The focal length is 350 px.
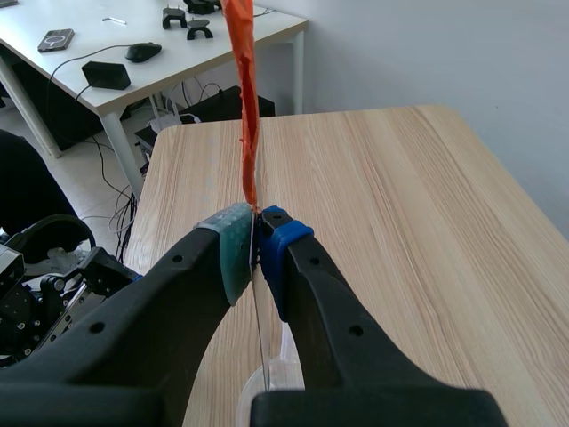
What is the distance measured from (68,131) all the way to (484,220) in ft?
6.814

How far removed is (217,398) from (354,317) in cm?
34.1

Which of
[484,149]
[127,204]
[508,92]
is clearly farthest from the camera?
[127,204]

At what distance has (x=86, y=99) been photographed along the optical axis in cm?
79.5

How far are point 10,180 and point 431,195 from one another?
2.583 ft

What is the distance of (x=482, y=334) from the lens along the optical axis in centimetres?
39.0

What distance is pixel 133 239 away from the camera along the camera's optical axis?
506mm

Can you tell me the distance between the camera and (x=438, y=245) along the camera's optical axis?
1.591ft

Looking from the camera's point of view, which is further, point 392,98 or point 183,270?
point 392,98

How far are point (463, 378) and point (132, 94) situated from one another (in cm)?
86.0

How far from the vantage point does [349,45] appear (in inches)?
41.61

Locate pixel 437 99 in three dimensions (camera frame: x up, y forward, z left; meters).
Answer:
(0.290, 0.890, -0.381)

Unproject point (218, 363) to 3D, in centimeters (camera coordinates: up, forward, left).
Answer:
(-16.5, 37.7, 7.8)

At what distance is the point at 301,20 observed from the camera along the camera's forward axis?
1193 millimetres

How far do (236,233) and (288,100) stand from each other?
4.840ft

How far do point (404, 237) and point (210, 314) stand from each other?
0.438 metres

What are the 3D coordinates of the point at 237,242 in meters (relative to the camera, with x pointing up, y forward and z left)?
(-0.010, 0.112, 0.017)

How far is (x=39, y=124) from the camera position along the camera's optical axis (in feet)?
5.721

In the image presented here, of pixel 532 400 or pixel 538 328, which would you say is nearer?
pixel 532 400

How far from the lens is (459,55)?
792 millimetres

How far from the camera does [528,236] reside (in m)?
0.490

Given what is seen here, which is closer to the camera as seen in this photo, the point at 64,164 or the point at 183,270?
the point at 183,270

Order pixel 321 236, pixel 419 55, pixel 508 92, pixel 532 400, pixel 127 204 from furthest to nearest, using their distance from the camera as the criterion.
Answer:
pixel 127 204, pixel 419 55, pixel 508 92, pixel 321 236, pixel 532 400
